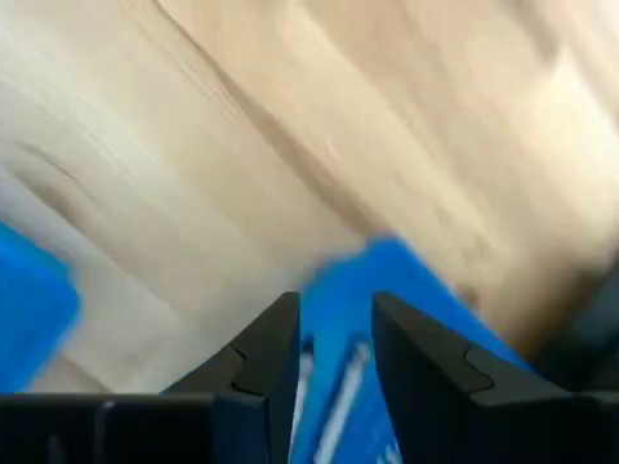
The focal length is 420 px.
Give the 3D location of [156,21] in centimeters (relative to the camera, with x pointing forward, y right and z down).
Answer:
(17.2, -6.4, -8.8)

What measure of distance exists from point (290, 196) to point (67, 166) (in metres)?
0.095

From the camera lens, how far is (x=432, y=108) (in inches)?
8.08

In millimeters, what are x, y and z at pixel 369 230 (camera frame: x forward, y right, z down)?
(204, 29, -1)

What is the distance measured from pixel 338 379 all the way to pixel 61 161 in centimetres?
15.8

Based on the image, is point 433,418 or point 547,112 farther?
point 547,112

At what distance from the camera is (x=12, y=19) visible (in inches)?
6.27

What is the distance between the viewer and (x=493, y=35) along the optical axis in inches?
8.23

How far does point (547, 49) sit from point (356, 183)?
124 millimetres

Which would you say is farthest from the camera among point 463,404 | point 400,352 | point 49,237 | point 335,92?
point 335,92

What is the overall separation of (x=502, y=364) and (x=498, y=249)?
0.556 feet

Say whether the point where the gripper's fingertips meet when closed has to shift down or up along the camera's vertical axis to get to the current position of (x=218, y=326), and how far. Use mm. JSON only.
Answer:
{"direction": "down", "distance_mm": 24}

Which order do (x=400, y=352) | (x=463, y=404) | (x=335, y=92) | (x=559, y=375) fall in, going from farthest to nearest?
(x=559, y=375) > (x=335, y=92) > (x=400, y=352) > (x=463, y=404)

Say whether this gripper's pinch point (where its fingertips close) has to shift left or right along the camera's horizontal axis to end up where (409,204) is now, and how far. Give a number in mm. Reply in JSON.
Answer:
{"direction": "right", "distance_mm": 41}

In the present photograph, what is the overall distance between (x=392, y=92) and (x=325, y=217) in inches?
2.66

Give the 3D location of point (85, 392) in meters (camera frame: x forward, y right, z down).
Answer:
(0.180, -0.099, 0.071)

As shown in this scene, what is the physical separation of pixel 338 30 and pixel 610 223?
0.186 metres

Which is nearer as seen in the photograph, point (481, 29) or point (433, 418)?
point (433, 418)

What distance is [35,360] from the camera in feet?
0.417

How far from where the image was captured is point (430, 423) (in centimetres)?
7.2

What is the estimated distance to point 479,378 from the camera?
0.063m

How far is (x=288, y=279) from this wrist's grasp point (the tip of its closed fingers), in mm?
89

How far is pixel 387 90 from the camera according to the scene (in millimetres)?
199

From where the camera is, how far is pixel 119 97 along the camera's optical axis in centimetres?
17.1

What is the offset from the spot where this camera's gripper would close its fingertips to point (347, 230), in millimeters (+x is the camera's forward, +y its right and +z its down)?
(92, 10, -20)

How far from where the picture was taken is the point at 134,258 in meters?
0.179

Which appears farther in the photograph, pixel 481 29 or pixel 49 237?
pixel 481 29
